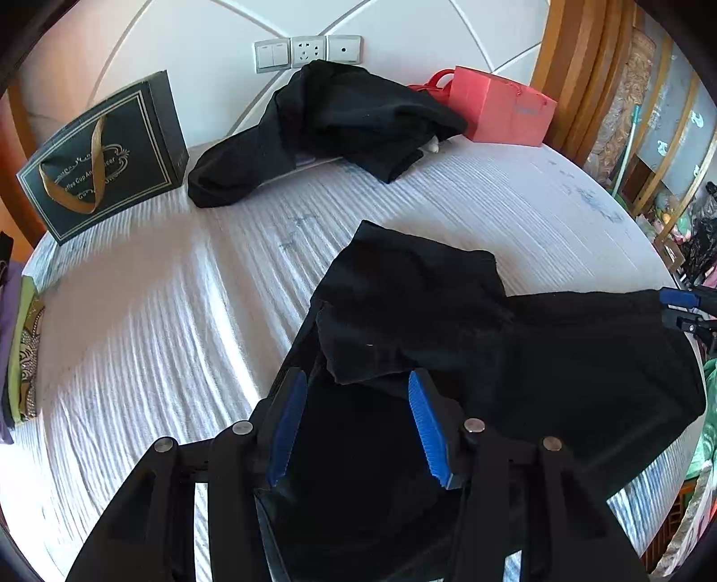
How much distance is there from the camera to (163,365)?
0.186 m

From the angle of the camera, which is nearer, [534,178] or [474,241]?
[474,241]

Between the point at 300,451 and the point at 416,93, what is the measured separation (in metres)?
0.442

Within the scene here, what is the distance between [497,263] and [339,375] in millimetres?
208

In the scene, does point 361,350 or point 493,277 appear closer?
point 361,350

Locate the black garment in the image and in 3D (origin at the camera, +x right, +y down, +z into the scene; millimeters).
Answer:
[516, 358], at (129, 43, 188)

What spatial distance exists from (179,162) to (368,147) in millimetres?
275

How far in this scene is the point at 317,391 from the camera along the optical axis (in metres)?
0.179

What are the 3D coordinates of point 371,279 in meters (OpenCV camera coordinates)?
(0.014, -0.020, 0.222)

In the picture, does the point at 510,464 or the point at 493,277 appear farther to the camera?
the point at 493,277

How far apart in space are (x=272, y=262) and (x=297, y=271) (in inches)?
1.09

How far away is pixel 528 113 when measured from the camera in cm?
38.0

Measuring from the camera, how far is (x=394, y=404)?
0.176m

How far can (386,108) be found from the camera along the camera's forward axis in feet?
0.864

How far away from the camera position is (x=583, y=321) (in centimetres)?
21.2

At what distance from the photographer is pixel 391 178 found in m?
0.313

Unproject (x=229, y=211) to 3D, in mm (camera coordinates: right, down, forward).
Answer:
(-144, -107, 283)

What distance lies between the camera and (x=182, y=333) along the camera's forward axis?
20.3cm
